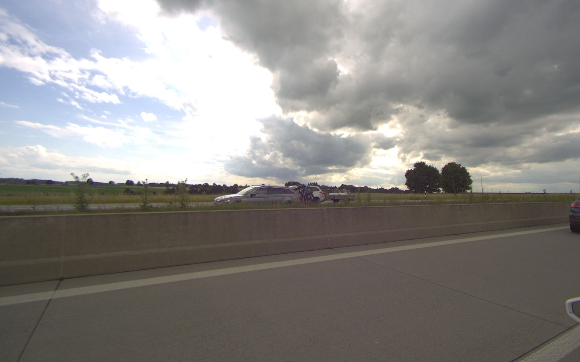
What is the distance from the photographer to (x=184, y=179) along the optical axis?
645 cm

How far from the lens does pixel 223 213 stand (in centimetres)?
583

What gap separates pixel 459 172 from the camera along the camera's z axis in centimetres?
6214

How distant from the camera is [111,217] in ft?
16.0

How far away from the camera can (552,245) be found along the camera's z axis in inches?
297

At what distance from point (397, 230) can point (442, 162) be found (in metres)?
65.0

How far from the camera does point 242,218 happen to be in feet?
19.8

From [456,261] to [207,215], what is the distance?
16.1 ft

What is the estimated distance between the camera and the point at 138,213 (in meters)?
5.06

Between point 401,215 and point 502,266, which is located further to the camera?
point 401,215

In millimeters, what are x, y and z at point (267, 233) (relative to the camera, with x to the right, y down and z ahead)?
(-514, 1032, 6270)

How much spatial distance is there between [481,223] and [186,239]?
9928 mm

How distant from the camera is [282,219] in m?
6.45

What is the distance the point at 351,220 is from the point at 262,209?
2.47 meters

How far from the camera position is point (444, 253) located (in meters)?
6.41

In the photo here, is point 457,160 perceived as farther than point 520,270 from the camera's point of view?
Yes

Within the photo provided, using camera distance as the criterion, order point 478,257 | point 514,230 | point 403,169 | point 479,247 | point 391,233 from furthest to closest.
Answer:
point 403,169, point 514,230, point 391,233, point 479,247, point 478,257

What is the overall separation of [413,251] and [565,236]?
5944 millimetres

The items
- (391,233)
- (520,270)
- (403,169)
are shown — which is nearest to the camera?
(520,270)

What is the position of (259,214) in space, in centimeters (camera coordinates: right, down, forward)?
(-69, 63, 621)

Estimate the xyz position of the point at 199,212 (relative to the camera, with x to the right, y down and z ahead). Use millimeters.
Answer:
(-1745, 523, 5586)

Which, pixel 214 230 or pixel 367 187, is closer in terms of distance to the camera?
pixel 214 230

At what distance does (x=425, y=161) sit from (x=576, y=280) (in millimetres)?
57669
